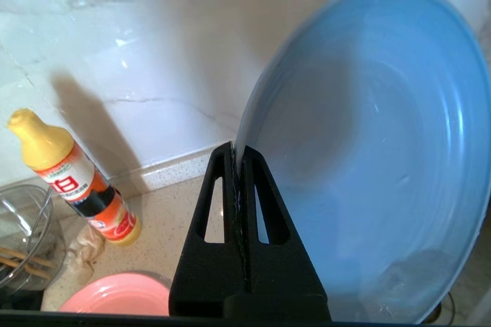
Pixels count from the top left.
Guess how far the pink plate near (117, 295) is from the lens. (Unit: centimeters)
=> 38.7
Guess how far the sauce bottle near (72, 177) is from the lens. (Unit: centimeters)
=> 31.7
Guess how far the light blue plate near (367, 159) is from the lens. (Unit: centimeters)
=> 18.1
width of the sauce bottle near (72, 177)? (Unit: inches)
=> 2.0
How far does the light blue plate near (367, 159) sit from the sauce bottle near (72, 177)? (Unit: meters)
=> 0.278
